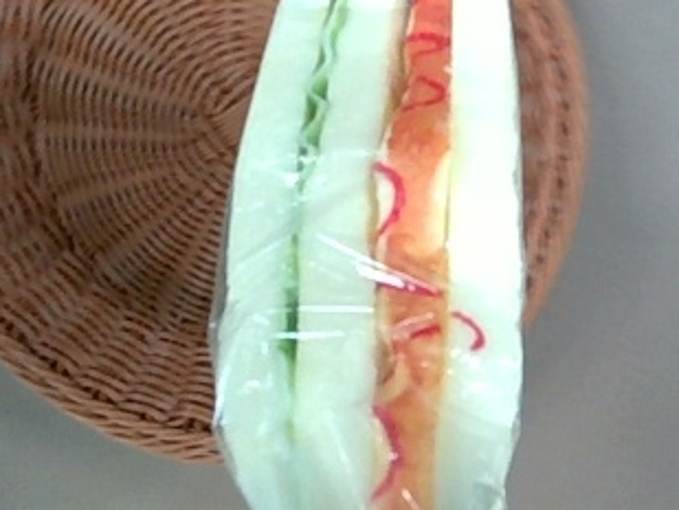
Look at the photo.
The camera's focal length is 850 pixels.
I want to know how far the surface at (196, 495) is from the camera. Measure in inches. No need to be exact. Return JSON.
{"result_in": 18}
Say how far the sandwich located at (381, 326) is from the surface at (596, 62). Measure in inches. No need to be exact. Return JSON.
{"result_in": 11}
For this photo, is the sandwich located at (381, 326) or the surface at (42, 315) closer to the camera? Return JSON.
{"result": "sandwich located at (381, 326)"}
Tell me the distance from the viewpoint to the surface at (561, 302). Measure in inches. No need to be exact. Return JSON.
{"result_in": 16}
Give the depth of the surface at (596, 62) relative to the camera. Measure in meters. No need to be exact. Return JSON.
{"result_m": 0.37}
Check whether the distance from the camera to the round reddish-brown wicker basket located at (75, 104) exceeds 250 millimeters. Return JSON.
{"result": true}
